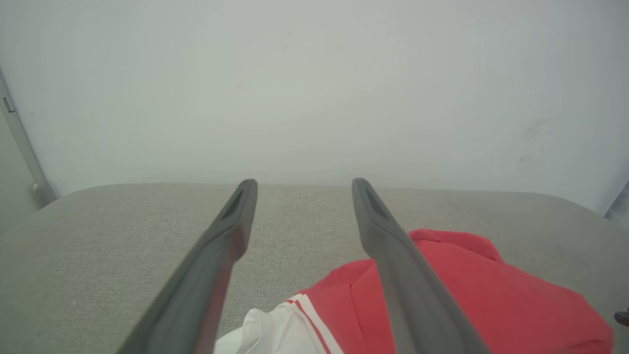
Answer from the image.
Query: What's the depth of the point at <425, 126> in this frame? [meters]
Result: The camera sees the point at <425, 126> at a depth of 0.655 meters.
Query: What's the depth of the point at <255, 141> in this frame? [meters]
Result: The camera sees the point at <255, 141> at a depth of 0.638 meters.
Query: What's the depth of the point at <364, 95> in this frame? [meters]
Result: The camera sees the point at <364, 95> at a depth of 0.607 meters.
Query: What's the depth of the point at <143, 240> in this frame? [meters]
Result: The camera sees the point at <143, 240> at a depth of 0.311 meters.
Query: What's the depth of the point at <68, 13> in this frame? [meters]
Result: The camera sees the point at <68, 13> at a depth of 0.483 meters.
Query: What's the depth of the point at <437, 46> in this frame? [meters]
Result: The camera sees the point at <437, 46> at a depth of 0.571 meters.
